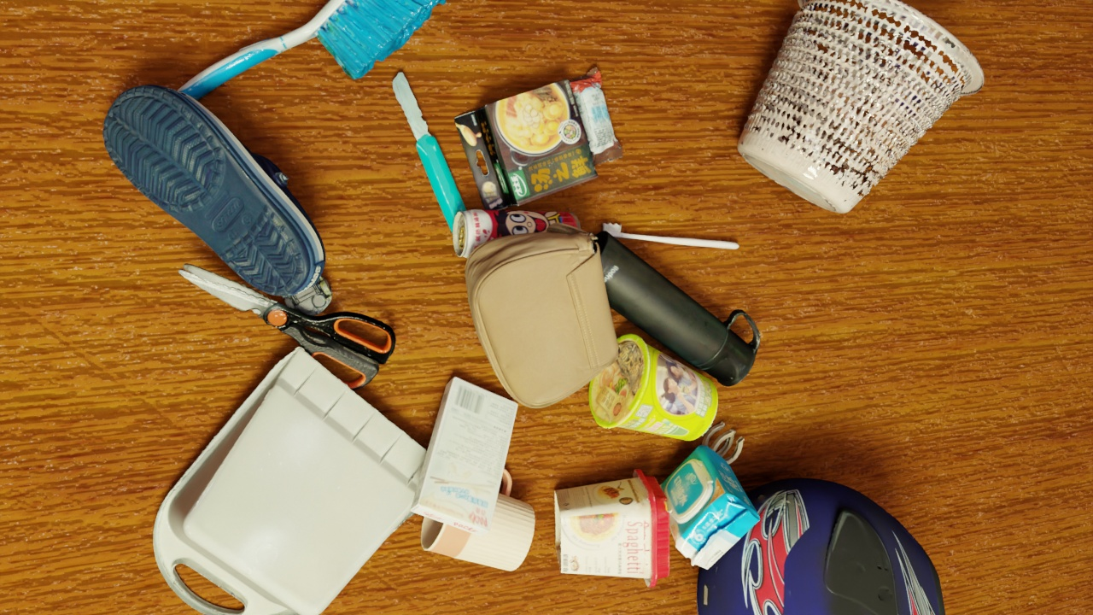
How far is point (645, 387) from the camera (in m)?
0.863
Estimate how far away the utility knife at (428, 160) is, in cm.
85.5
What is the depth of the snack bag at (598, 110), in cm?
88.9
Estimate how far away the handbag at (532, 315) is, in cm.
84.5
